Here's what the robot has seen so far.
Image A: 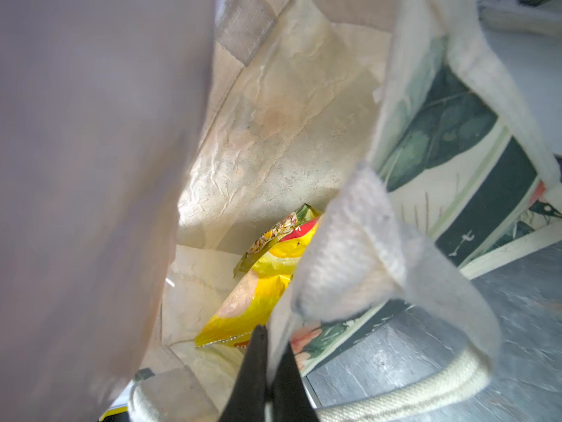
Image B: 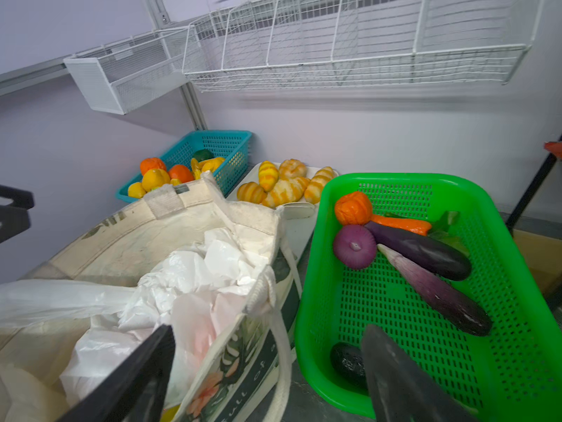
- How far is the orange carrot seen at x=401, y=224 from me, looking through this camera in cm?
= 46.6
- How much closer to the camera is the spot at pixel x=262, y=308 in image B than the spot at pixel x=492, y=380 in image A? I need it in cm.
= 3.2
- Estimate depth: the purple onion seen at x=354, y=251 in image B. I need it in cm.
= 42.2
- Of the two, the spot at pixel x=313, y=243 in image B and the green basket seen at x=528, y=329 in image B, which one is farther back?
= spot at pixel x=313, y=243 in image B
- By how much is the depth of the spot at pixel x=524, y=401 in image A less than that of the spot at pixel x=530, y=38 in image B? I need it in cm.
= 4.8
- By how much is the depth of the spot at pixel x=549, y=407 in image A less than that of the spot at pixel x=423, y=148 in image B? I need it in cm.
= 33.8
